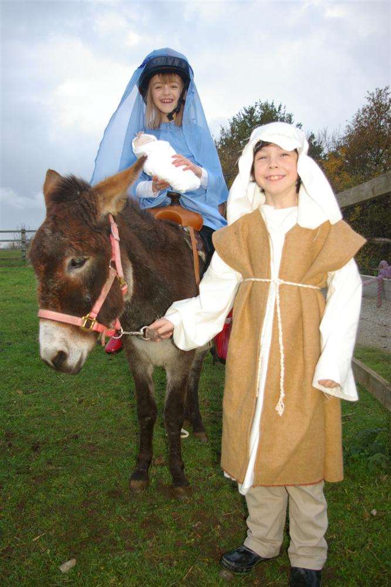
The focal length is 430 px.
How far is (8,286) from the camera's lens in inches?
549

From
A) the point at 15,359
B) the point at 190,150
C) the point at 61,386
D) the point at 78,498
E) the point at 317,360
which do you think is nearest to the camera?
the point at 317,360

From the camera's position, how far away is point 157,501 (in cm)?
312

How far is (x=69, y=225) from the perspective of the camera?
221cm

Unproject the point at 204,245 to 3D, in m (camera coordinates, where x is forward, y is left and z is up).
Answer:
(3.58, -0.07, 0.40)

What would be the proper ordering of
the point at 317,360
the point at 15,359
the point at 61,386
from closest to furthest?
the point at 317,360
the point at 61,386
the point at 15,359

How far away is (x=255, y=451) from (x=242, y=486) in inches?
7.2

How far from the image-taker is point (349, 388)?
6.68 feet

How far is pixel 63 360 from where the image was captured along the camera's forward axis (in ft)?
7.18

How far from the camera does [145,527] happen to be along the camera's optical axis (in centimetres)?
284

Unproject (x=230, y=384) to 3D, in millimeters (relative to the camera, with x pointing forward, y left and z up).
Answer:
(2271, -185, -480)

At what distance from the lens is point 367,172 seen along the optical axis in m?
15.9

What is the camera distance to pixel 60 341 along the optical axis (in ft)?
7.07

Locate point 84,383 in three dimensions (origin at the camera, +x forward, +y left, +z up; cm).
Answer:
(559, 144, -117)

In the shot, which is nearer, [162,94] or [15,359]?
[162,94]

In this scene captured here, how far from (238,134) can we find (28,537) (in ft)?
88.5

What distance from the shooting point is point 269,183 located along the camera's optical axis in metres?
2.20

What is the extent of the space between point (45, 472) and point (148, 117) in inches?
121

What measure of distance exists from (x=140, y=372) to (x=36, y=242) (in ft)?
4.63

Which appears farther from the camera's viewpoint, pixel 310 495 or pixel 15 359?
pixel 15 359

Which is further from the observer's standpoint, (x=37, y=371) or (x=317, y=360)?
(x=37, y=371)

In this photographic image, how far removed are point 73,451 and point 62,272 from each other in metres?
2.29

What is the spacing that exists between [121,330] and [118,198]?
75 centimetres
